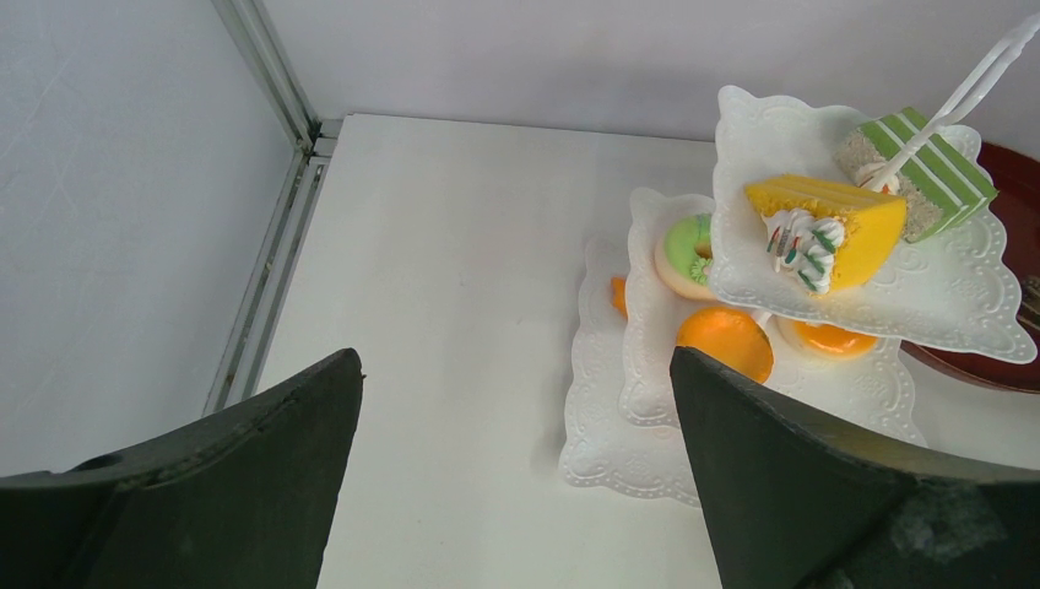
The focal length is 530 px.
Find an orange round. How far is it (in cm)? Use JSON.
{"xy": [720, 330], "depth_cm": 35.1}
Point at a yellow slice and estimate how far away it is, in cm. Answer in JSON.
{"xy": [868, 211], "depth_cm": 22.3}
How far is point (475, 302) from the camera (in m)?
0.53
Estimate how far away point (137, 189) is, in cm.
42.3
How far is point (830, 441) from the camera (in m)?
0.08
